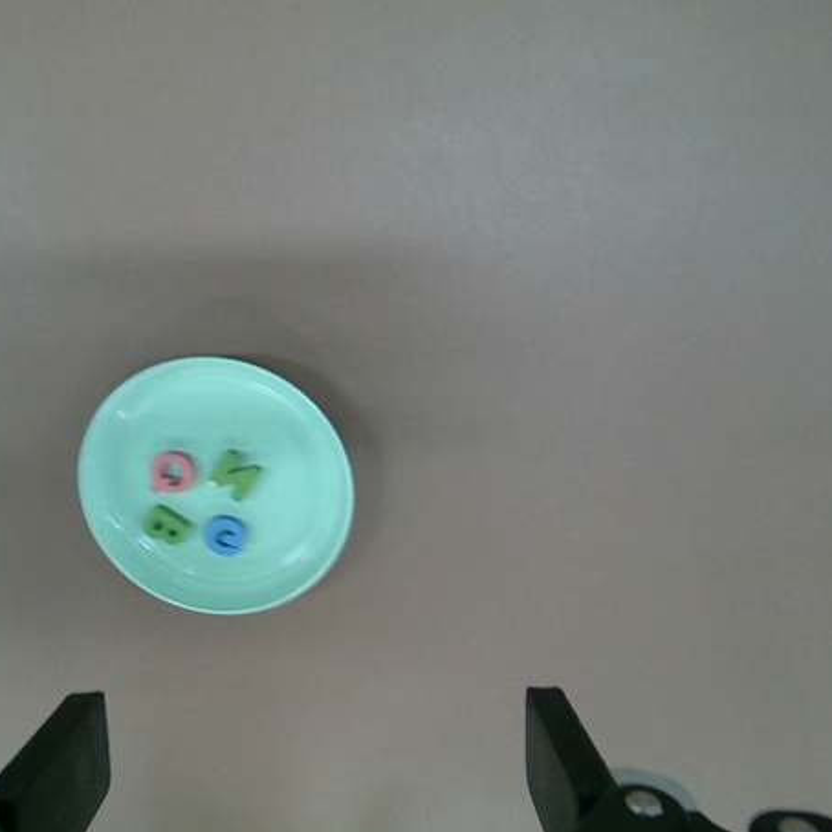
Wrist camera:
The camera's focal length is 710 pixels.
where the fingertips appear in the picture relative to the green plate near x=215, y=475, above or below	below
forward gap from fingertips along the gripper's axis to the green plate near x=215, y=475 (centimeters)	36
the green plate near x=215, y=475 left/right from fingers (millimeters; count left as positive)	95
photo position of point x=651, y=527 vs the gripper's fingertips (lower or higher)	higher
